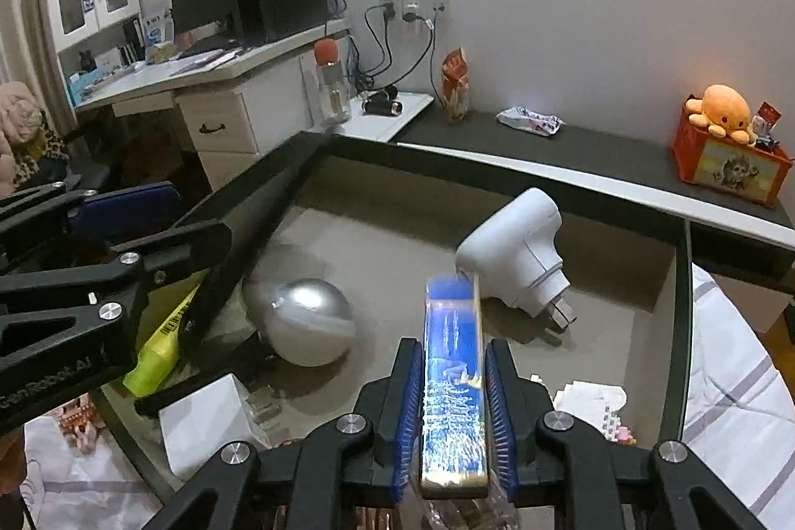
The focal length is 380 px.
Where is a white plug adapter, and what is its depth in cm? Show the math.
Position in the image: (514, 246)
Edge pixels: (489, 217), (573, 320)
Size in pixels = sqrt((573 - 489)^2 + (320 - 217)^2) = 133 px
Real size ≈ 7.0 cm
Depth = focal length * real size / size in pixels = 380 * 7.0 / 133 = 20.0 cm
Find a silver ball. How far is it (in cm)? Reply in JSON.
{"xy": [313, 321], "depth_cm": 15.6}
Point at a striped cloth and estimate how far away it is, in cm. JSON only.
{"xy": [737, 389], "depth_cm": 16.0}
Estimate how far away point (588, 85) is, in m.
1.00
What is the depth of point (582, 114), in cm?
107.2
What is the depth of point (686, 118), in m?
0.86
